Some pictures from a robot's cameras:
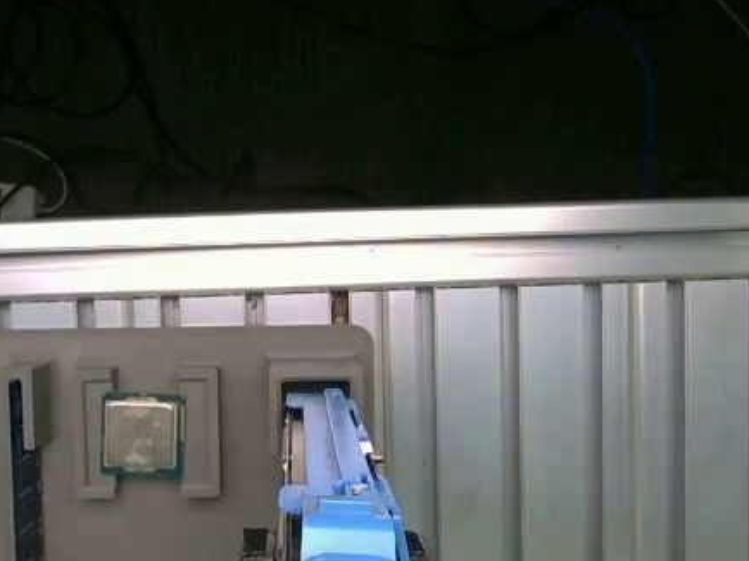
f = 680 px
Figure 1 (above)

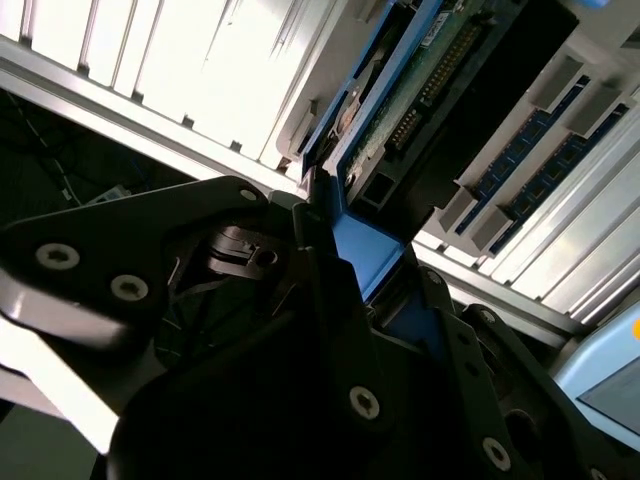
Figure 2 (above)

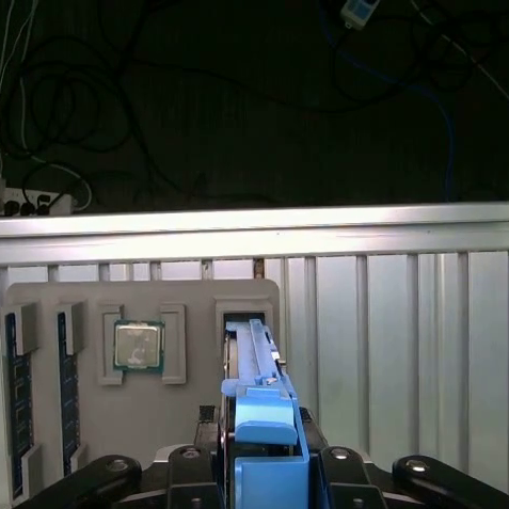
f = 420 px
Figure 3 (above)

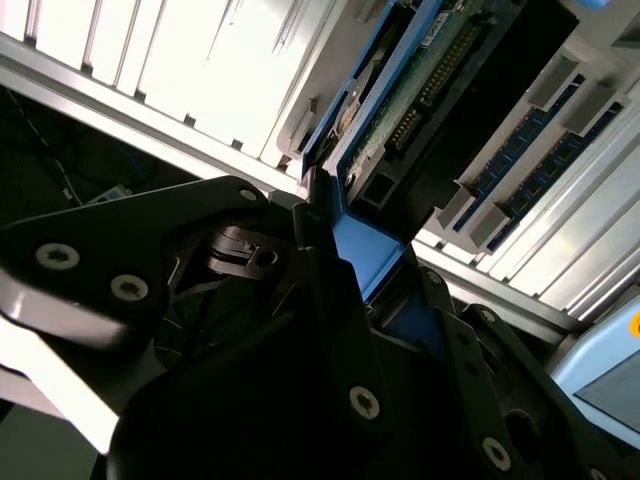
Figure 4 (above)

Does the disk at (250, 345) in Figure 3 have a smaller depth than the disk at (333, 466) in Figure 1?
no
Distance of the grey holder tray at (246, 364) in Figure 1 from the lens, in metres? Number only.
0.316
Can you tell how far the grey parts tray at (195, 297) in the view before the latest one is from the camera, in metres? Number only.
0.321
